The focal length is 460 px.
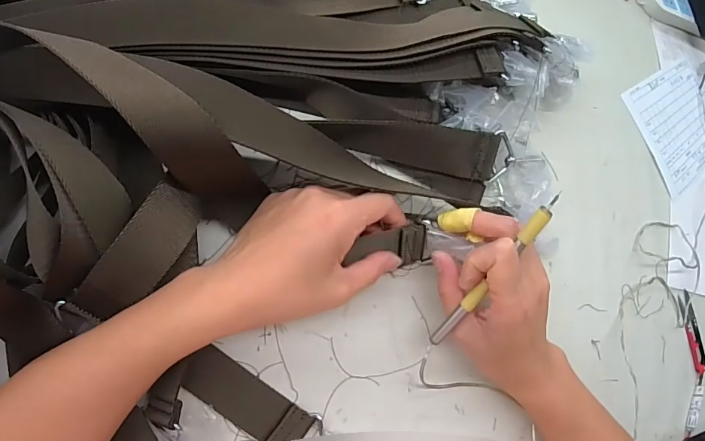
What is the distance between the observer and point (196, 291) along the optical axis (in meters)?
0.26

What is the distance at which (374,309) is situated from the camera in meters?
0.35

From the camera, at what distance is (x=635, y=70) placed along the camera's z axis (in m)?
0.48

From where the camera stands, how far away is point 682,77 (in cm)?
50.3

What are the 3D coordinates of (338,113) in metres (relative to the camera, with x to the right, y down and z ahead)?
(-0.010, -0.085, 0.362)

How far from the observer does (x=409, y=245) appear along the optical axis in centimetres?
33.7

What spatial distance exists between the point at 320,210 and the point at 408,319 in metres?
0.13

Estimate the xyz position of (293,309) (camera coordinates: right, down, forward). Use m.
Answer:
(-0.036, 0.053, 0.273)

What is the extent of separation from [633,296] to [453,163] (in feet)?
0.82

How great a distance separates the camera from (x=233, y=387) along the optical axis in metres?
0.31

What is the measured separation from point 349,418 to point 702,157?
1.803 feet

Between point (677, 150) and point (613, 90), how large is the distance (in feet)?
0.40

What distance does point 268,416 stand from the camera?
0.31 m

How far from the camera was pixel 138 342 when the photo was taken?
242 millimetres

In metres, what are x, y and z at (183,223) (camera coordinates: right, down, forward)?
(-0.108, 0.002, 0.283)

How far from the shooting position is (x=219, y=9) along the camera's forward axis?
0.32 meters
